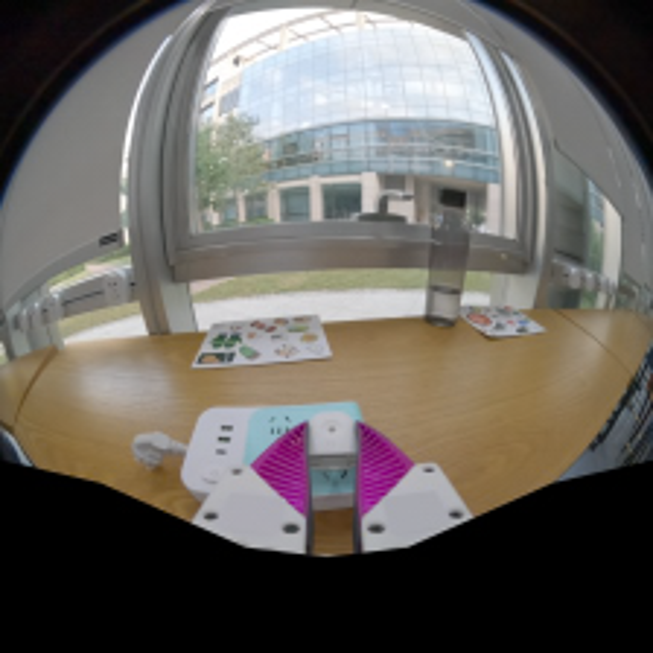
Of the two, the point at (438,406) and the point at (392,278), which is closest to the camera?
The point at (438,406)
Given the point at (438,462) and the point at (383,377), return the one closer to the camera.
The point at (438,462)
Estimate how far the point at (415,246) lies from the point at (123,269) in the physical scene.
Roughly 621 mm
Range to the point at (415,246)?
Roughly 492 mm
